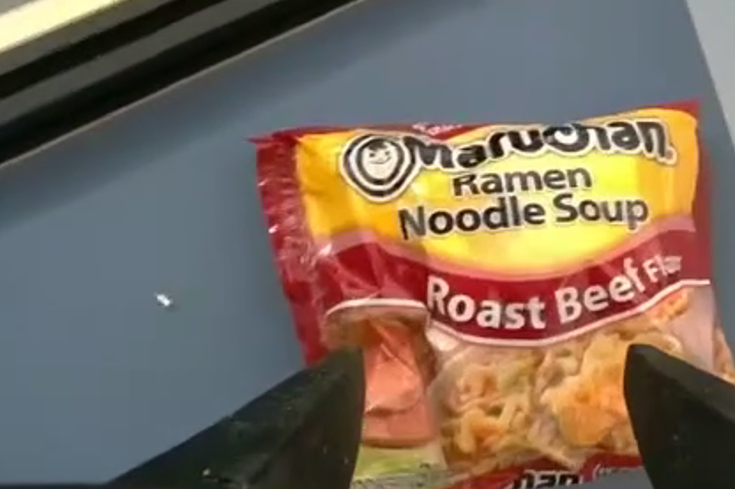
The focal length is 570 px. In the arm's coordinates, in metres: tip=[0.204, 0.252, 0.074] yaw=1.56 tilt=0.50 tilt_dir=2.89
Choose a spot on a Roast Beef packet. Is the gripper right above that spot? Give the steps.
Roast Beef packet: pixel (493, 300)
Spot straight below the gripper: (469, 363)
Error right in the picture ~ 0.006 m
Error up in the picture ~ 0.016 m
Picture right, in the arm's axes = (cos(yaw), sin(yaw)) = (cos(1.56), sin(1.56)) = (0.011, 1.000)
Picture up, in the arm's axes = (-sin(yaw), cos(yaw)) = (-1.000, 0.011)
Move = error right * picture right + error up * picture up = 0.006 * (0.011, 1.000) + 0.016 * (-1.000, 0.011) = (-0.016, 0.006) m
New position = tip + move = (0.204, 0.252) + (-0.016, 0.006) = (0.188, 0.258) m
Distance to move = sqrt((-0.016)**2 + 0.006**2) = 0.017 m
Lined up (within 0.02 m)? 0.017 < 0.02, so yes
